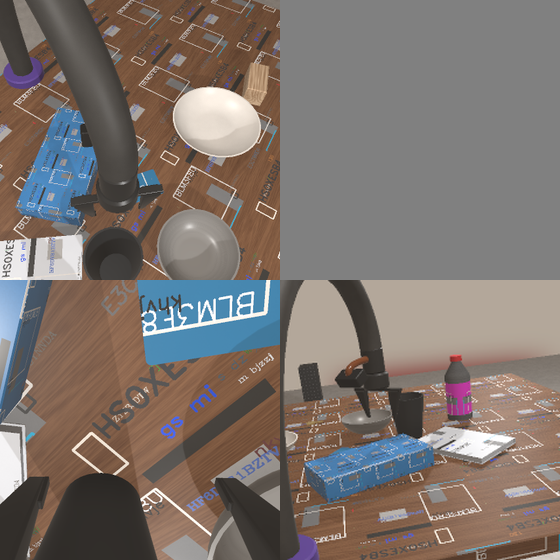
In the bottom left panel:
For alignment with the bowl @ <231, 547>, the direction of travel is right.
From the fingertips, the distance to the card @ <222, 316> comes to 0.097 meters.
In my own camera frame, to point at the bowl @ <231, 547> I have to go down.
